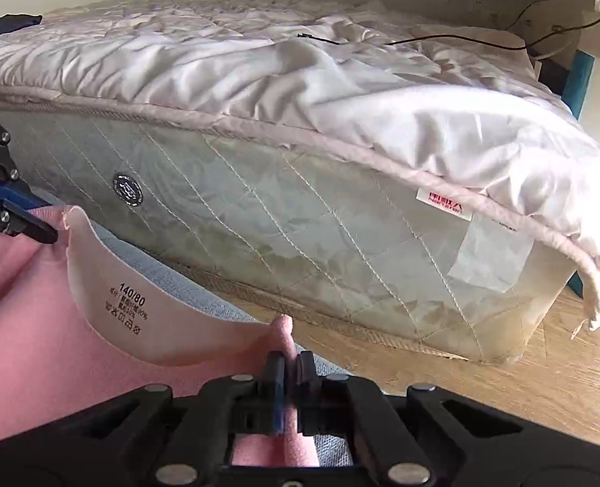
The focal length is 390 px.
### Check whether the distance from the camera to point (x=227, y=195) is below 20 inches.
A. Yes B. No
A

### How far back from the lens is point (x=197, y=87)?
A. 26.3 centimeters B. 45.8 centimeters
A

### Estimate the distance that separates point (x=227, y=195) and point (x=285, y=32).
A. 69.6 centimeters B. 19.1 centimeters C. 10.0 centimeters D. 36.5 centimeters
D

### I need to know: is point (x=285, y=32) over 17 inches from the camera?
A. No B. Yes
B

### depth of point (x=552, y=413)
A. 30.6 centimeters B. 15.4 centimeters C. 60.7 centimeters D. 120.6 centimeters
A

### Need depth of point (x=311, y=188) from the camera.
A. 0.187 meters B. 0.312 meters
B

